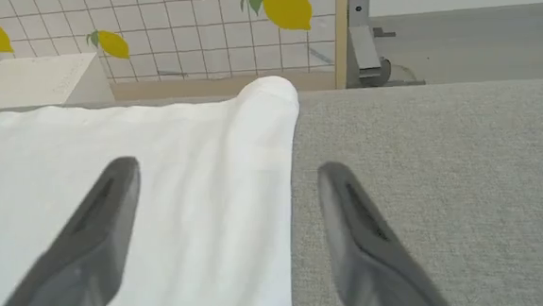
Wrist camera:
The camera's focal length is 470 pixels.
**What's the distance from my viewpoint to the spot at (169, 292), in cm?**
21.7

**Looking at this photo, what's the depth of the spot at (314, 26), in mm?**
825

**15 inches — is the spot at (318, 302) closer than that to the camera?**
Yes

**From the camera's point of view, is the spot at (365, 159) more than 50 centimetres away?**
No

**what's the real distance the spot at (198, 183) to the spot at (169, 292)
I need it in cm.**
7.2

